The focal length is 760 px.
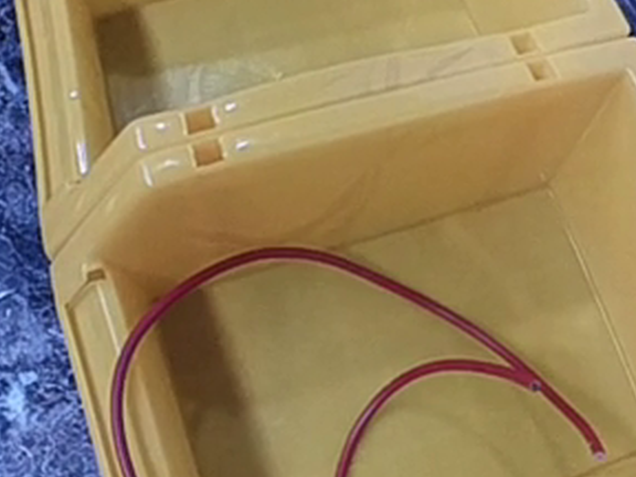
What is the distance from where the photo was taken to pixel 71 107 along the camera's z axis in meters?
0.223

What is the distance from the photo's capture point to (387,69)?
0.619ft

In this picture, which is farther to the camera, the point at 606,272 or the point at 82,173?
the point at 606,272

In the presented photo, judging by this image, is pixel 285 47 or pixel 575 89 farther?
pixel 285 47

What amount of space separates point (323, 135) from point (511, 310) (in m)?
0.101

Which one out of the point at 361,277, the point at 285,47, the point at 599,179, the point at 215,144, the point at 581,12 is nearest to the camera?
the point at 215,144

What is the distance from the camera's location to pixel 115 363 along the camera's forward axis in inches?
7.78

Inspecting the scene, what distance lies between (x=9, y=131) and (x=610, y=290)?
0.224 m

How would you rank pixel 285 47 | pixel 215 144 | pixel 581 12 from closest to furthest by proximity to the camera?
1. pixel 215 144
2. pixel 581 12
3. pixel 285 47

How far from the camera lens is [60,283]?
212 millimetres

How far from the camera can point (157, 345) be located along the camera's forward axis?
8.77 inches

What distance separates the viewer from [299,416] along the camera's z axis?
232 mm

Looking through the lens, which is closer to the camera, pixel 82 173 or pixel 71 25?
pixel 82 173

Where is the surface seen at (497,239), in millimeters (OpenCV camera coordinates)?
(61, 1, 254)

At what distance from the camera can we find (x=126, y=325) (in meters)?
0.200

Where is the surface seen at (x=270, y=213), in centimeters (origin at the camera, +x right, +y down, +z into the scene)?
(-1.3, -0.7, 20.9)

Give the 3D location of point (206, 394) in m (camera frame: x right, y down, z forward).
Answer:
(-0.035, 0.049, 0.234)

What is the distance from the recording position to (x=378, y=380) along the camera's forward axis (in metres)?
0.236

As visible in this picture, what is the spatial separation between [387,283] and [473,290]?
29 mm

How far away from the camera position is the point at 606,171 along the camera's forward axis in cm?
21.7

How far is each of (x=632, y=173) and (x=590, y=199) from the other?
0.031m

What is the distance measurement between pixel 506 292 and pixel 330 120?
0.326 ft

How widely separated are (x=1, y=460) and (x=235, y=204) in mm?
121
